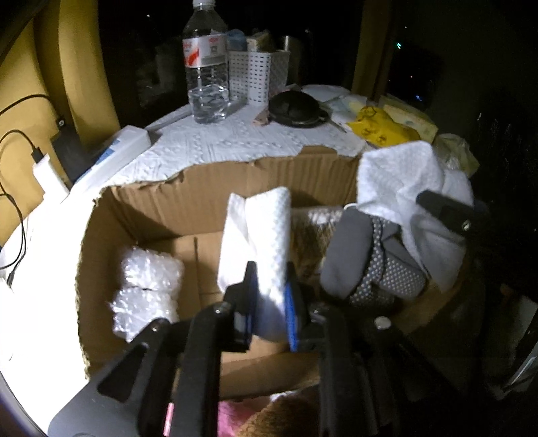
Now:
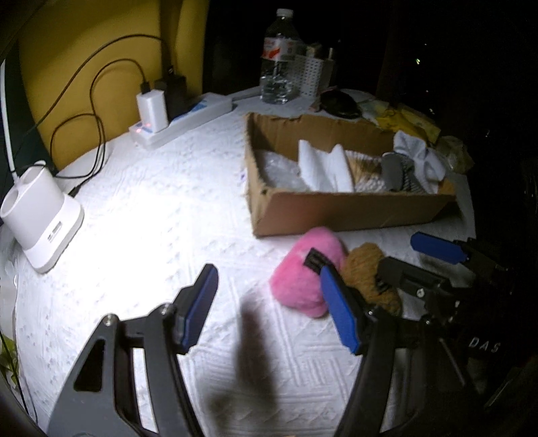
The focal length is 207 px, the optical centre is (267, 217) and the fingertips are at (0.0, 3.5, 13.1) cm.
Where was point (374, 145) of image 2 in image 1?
[339, 184]
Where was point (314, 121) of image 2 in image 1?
[209, 173]
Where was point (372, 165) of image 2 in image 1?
[327, 231]
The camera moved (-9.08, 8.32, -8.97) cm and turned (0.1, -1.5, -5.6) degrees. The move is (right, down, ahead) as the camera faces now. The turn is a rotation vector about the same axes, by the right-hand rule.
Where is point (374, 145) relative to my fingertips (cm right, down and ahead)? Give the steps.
Match in image 1: (339, 184)
Lens distortion: too large to triangulate
Depth: about 26.1 cm
Right of the camera: about 15.8 cm
Down from the camera: about -10.5 cm
Offset = (right, down, depth) - fingertips = (15.8, -10.5, 26.1) - (0.0, 3.5, 13.1) = (15.8, -14.0, 13.0) cm
Would closing now pinch that exact spot? no
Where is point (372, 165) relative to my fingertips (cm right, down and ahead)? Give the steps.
Match in image 1: (327, 231)
Lens distortion: too large to triangulate
Depth: about 23.2 cm
Right of the camera: about 13.3 cm
Down from the camera: about -6.5 cm
Offset = (right, down, depth) - fingertips = (13.3, -6.5, 23.2) - (0.0, 3.5, 13.1) = (13.3, -10.0, 10.1) cm
Would closing now pinch that exact spot? no
